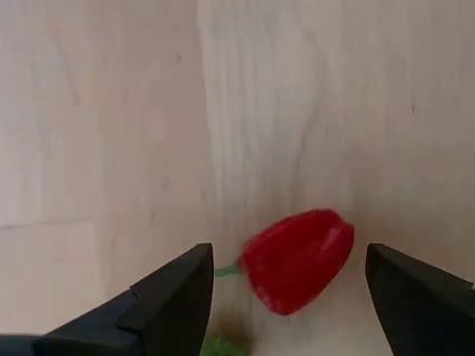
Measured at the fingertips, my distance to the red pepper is 6 mm.
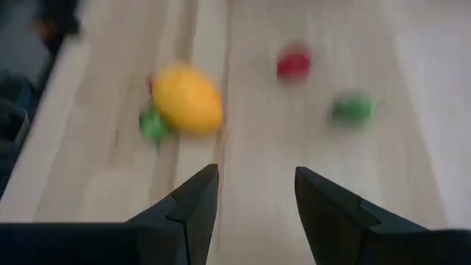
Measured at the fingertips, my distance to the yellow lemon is 124 mm.
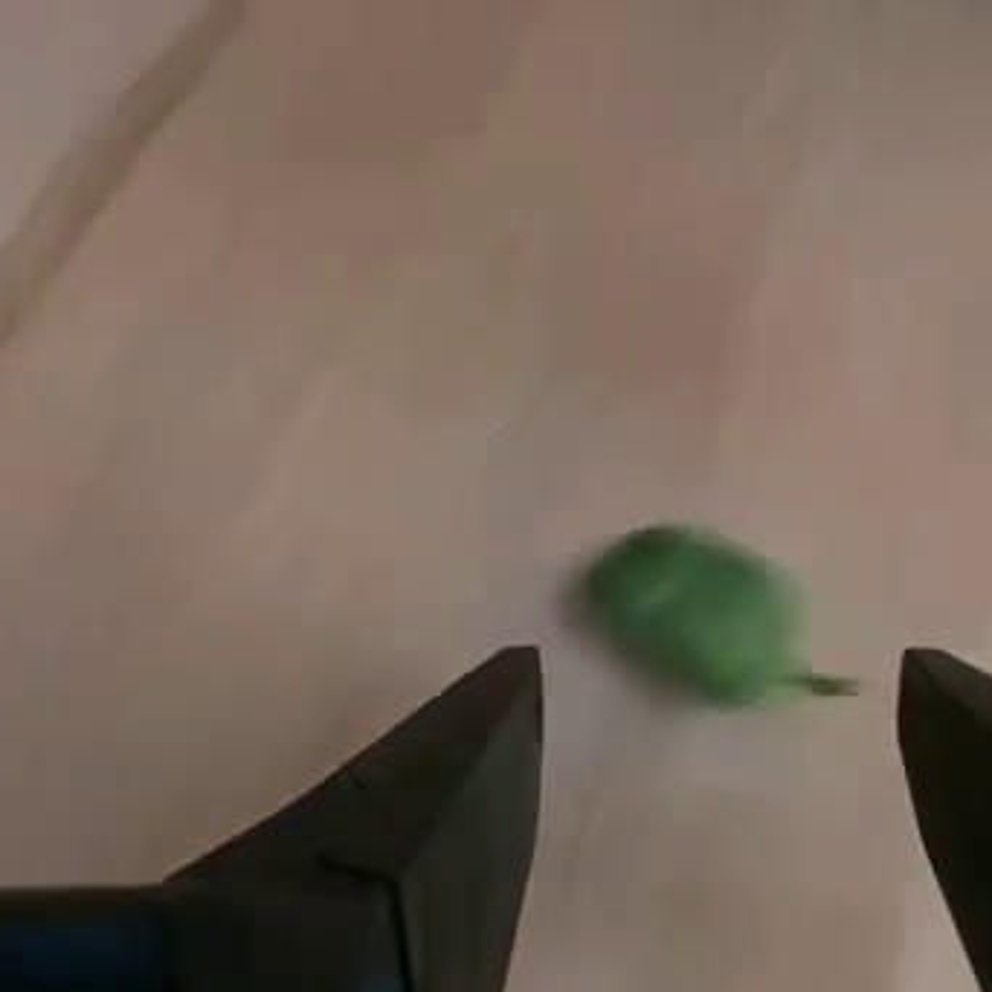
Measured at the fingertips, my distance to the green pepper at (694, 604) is 42 mm.
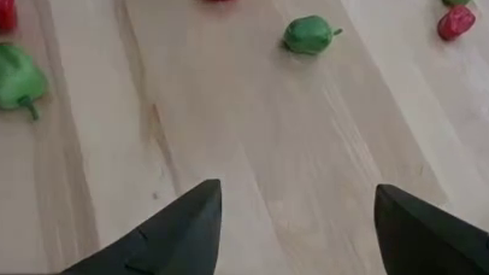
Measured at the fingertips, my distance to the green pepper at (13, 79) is 171 mm.
